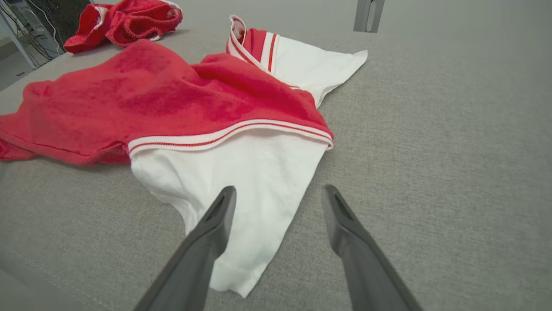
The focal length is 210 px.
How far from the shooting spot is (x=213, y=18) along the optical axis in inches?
27.37

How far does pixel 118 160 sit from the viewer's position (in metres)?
0.19

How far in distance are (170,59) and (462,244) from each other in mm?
271

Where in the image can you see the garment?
(172, 94)

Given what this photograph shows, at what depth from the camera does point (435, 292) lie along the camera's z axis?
0.12 m

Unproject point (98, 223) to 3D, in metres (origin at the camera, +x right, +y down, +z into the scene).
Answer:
(-0.147, 0.042, 0.171)

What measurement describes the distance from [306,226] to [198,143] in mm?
102

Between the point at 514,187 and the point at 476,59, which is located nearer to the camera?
the point at 514,187

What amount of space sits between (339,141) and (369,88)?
8.8 cm

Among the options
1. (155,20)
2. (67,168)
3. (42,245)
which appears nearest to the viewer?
(42,245)

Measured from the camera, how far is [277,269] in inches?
5.42

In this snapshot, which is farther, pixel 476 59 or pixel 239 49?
pixel 476 59

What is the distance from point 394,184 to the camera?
160mm

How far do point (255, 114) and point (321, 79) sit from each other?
0.10 meters

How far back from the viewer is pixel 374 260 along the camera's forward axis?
6.5 cm

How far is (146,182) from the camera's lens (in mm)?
147

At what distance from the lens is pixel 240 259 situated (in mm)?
130

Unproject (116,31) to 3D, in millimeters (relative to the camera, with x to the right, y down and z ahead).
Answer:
(-276, -242, 352)
